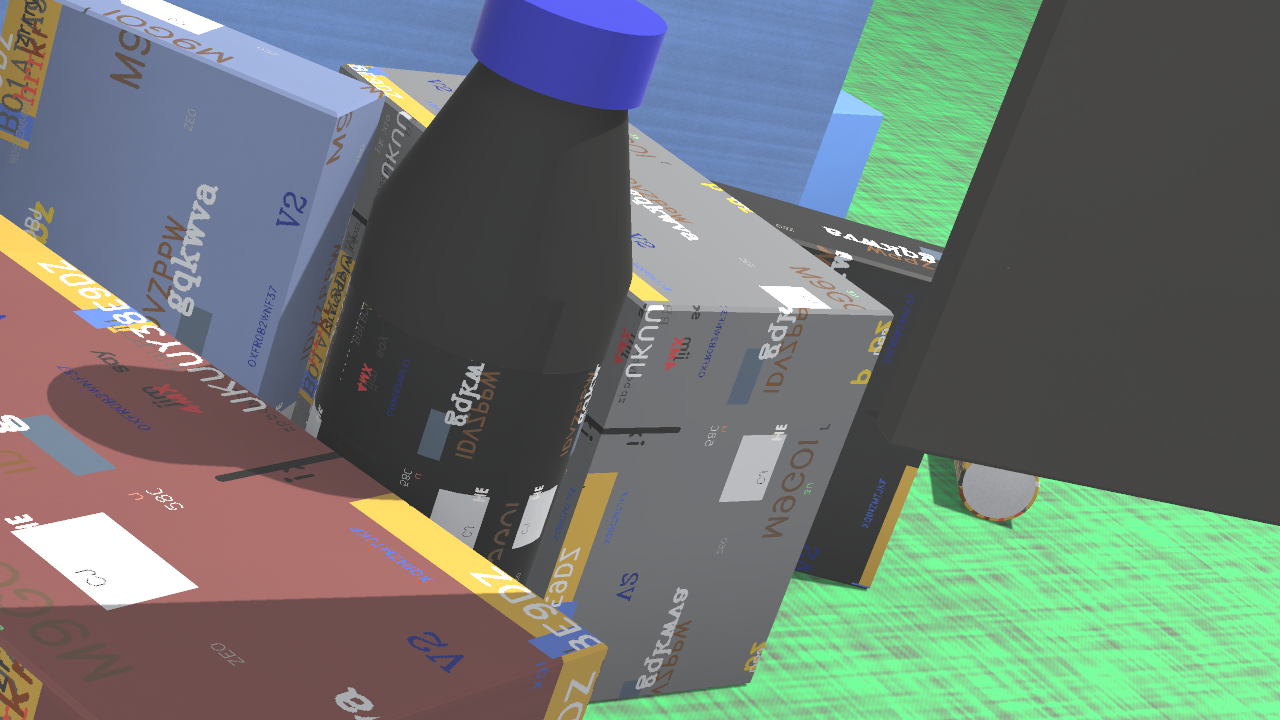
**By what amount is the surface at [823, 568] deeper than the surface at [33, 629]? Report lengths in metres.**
0.236

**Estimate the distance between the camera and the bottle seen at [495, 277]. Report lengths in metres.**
0.386

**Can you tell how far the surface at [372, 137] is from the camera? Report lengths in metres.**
0.490

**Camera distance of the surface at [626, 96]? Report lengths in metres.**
0.388

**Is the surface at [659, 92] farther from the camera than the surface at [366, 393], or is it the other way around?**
surface at [659, 92]

